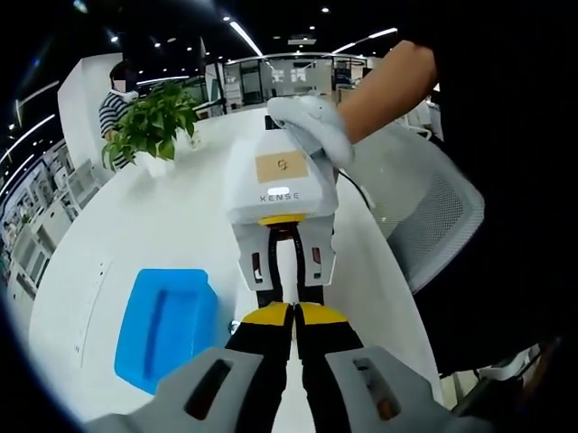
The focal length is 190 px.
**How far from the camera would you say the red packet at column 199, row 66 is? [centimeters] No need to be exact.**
No red packet in this image.

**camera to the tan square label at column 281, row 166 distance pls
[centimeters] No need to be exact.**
9 cm.

